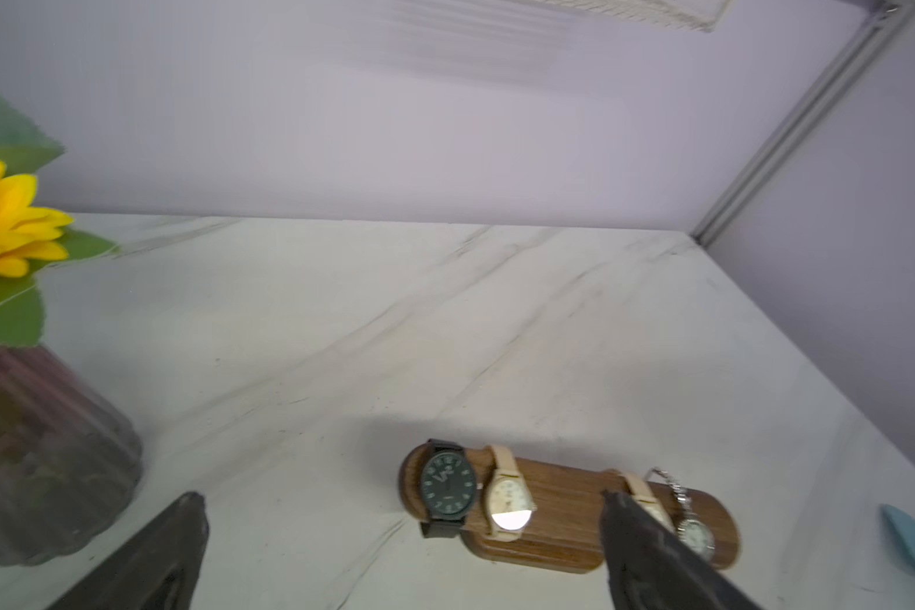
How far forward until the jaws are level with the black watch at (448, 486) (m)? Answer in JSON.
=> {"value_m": 0.120}
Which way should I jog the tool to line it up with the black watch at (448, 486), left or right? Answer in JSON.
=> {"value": "right"}
